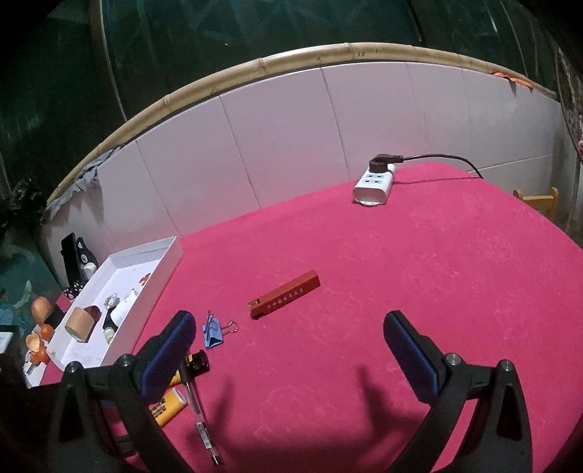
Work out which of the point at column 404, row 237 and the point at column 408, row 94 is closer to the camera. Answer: The point at column 404, row 237 is closer to the camera.
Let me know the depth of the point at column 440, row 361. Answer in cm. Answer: The point at column 440, row 361 sits about 6.1 centimeters away.
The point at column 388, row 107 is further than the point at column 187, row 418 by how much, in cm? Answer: The gap is 22.2 centimeters.
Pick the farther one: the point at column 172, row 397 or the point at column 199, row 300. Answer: The point at column 199, row 300, by depth.
